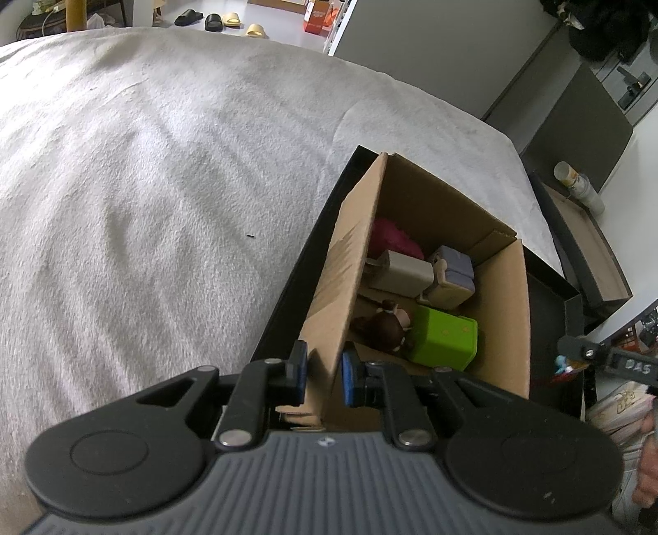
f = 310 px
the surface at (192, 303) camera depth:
8.4 inches
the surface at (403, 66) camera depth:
49.4 inches
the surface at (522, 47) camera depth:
38.4 inches
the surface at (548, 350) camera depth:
12.4 inches
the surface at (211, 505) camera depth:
1.5 inches
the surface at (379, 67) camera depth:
50.6 inches
